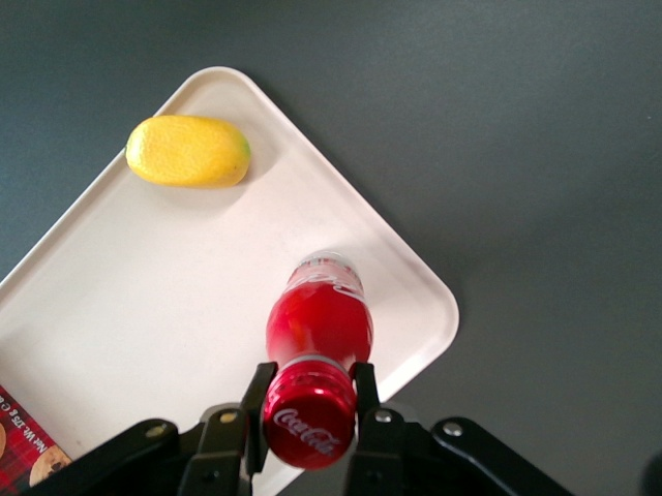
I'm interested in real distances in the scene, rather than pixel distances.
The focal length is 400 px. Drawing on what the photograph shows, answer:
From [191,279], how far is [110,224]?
3.01 inches

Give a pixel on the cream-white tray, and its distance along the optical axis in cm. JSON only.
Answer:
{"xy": [156, 300], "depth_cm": 30.8}

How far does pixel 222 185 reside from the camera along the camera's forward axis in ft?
0.895

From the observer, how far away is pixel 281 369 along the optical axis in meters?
0.123

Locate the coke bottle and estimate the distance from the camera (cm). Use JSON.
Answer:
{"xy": [318, 357], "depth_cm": 12.5}

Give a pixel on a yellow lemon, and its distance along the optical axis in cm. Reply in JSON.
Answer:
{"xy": [188, 152], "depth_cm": 25.2}

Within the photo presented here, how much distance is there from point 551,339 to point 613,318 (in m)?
0.046

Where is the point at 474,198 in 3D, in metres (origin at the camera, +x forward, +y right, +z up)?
(0.286, 0.099, 0.036)

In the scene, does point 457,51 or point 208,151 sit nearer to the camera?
point 208,151

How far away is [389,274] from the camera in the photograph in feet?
0.966

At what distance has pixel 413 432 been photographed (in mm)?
105

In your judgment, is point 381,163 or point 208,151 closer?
point 208,151

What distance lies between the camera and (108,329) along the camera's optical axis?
1.027 ft

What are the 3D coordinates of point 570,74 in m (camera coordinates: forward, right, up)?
(0.273, 0.162, 0.121)

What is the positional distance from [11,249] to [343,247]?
10.39 inches

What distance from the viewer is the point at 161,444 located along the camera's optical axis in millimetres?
102

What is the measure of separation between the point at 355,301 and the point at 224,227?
6.33 inches

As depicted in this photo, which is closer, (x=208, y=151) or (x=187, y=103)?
(x=208, y=151)

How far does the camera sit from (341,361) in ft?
0.466

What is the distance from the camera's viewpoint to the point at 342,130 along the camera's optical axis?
0.288 metres
